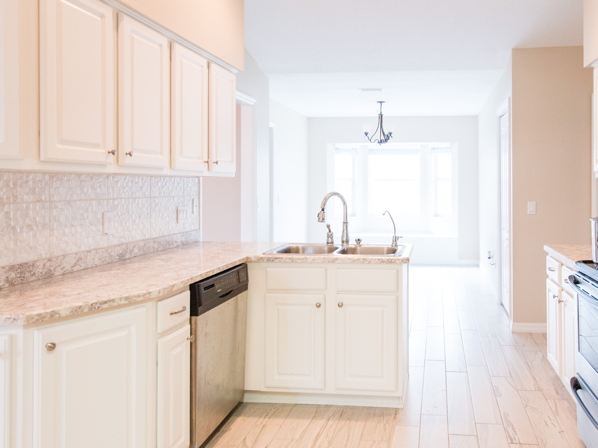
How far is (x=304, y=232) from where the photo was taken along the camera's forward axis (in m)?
9.32

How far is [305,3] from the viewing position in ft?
13.1

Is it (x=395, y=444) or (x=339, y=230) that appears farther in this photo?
(x=339, y=230)

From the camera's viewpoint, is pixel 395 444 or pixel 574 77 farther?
pixel 574 77

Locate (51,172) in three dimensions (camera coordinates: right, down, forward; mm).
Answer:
(-950, -197, 2104)

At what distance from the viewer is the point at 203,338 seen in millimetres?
2430

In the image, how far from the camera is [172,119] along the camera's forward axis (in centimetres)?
271

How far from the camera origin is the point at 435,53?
4.88 m

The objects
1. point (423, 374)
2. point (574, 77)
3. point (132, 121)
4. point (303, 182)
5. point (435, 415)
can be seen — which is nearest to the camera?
point (132, 121)

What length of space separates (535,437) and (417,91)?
4.96 meters

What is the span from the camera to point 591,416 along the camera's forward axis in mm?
2249

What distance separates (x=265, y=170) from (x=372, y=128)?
3.45m

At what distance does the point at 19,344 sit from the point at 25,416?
0.22 meters

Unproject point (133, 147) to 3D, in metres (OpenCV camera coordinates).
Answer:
(-0.71, -0.33, 2.34)

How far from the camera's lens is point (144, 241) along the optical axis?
3.04 meters

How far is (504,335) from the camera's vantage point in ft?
14.9

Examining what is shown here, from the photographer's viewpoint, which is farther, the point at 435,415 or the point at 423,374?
the point at 423,374

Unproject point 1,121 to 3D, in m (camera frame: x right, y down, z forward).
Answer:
(-0.90, -0.31, 1.66)

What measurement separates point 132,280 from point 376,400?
5.10ft

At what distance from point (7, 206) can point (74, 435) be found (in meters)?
0.88

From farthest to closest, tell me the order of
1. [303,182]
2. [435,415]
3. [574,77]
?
[303,182]
[574,77]
[435,415]

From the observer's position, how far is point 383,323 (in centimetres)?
288

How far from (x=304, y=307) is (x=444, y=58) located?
3.13 meters
